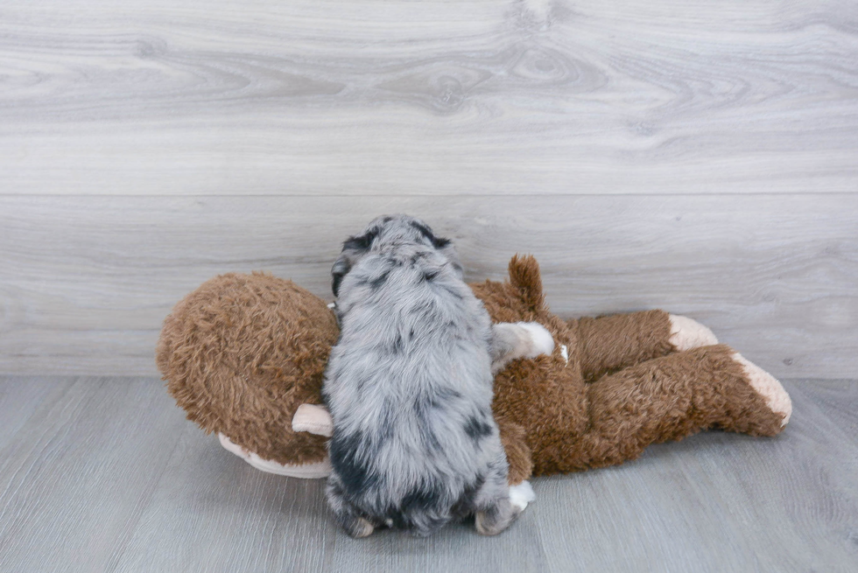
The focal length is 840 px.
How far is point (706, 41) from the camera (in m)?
0.768
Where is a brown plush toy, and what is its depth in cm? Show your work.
Position in the image: (533, 405)
Edges: (157, 357), (787, 396)
Apparent span = √((787 - 157)² + (396 - 357)²) = 631 px
Actual span ≈ 55.0 cm
Depth = focal length · actual span / apparent span = 840 · 55.0 / 631 = 73.2 cm
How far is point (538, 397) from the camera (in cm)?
73.2
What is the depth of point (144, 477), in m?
0.752
